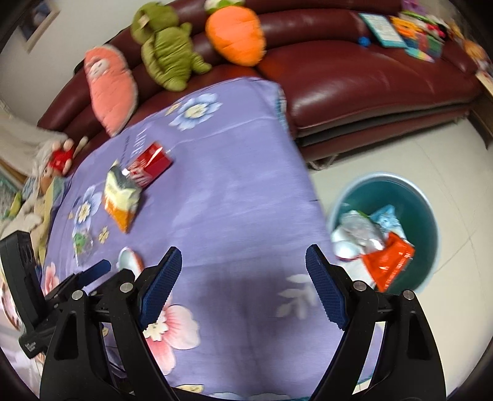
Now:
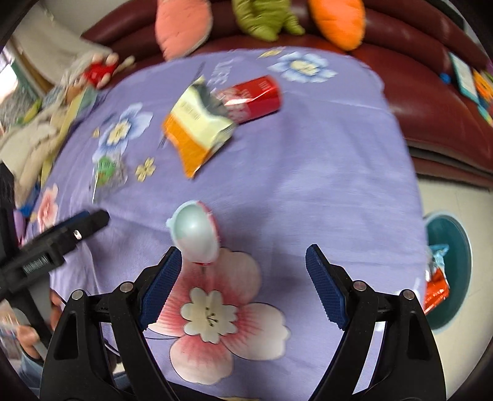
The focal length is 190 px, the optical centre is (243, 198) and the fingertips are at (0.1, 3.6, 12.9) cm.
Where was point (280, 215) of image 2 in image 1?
[175, 241]
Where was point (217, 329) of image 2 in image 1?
[158, 329]
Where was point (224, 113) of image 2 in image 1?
[130, 183]
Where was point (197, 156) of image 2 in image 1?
[123, 218]
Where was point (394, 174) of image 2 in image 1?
[265, 174]
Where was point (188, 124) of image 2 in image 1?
[112, 198]
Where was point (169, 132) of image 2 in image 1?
[107, 206]
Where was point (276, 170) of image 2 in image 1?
[171, 211]
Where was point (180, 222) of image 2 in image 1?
[122, 263]
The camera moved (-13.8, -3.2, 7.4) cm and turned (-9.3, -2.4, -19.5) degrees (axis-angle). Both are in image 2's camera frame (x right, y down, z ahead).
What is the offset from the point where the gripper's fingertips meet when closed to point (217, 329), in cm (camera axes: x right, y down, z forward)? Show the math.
Same point in image 1: (158, 329)
Lens distortion: too large to triangulate
Depth ~ 16.2 cm
Right of the camera ~ -2.7 cm
Down from the camera ~ 13.5 cm
Offset = (right, down, depth) - fingertips = (-2.7, 13.5, 16.2) - (0.1, 3.6, 12.9) = (-2.8, 9.9, 3.3) cm
Between the fingers? no
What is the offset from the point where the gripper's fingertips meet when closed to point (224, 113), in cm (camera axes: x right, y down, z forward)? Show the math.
Same point in image 1: (130, 183)
Lens distortion: too large to triangulate
Depth ~ 21.5 cm
Right of the camera ~ -2.3 cm
Down from the camera ~ -10.4 cm
Offset = (right, down, depth) - fingertips = (-2.3, -10.4, 21.5) - (0.1, 3.6, 12.9) = (-2.4, -14.0, 8.6) cm
Between the fingers? no
